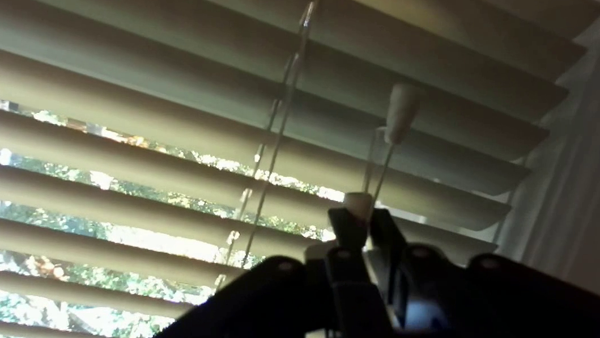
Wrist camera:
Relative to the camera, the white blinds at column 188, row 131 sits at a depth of sixteen centimetres.
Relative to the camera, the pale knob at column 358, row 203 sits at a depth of seventeen centimetres.
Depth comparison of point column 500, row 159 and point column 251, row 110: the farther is point column 500, row 159.
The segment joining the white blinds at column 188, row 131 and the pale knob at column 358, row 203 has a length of eight centimetres.
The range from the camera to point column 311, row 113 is seventeen centimetres.
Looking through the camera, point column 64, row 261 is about seventeen centimetres away.
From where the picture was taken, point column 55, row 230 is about sixteen centimetres away.
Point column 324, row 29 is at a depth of seventeen centimetres.
